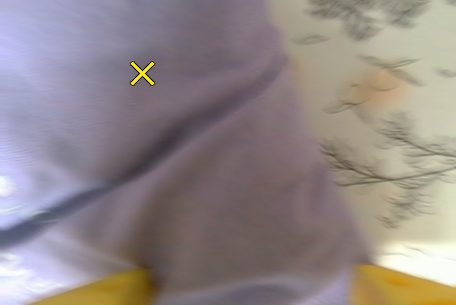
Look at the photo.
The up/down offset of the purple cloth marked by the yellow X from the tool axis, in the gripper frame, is five centimetres up.
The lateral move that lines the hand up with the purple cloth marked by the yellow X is three centimetres left.
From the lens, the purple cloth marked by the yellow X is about nine centimetres away.
